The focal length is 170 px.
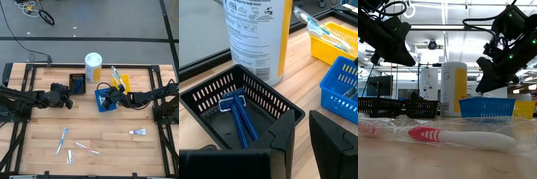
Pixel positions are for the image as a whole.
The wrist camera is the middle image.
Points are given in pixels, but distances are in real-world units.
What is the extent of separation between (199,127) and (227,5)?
0.189m

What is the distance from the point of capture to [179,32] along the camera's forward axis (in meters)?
2.109

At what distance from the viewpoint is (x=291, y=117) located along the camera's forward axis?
0.301 ft

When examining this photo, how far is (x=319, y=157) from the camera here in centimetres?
8.0

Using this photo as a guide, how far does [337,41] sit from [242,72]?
0.247 m

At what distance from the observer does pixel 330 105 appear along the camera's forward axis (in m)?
0.289

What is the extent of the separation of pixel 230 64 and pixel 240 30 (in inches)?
5.66

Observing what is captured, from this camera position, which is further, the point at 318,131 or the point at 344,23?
the point at 344,23

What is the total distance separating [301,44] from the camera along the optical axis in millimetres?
459

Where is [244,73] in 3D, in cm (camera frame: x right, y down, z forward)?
(-4.1, -2.7, 29.9)

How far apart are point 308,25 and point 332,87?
153 mm

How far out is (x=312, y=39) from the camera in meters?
0.385

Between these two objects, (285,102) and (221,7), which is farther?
(221,7)

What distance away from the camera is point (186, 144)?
0.255 m

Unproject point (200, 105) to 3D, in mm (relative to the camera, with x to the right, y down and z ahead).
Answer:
(-108, 25, 281)

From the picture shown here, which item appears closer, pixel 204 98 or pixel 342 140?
pixel 342 140

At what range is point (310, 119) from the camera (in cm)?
10.0
